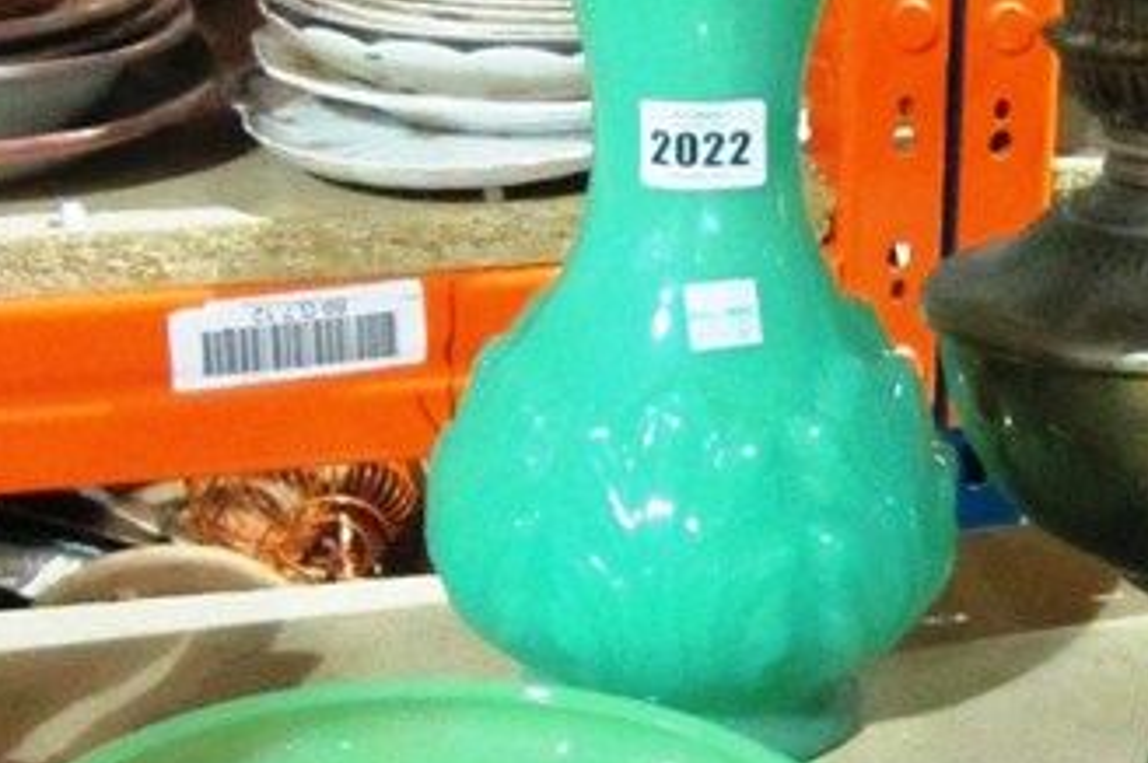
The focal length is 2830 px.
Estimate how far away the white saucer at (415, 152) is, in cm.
138.0
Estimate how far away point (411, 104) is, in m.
1.374
